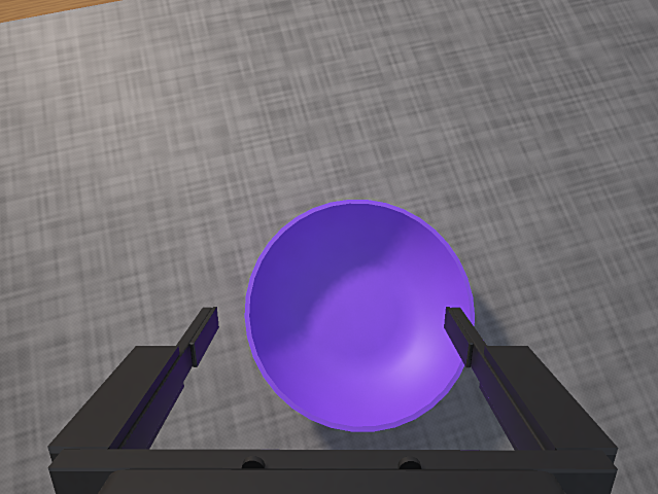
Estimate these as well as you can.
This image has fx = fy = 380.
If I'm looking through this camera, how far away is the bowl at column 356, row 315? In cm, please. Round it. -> 28
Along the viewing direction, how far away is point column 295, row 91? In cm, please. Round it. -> 33
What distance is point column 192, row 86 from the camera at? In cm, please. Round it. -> 33
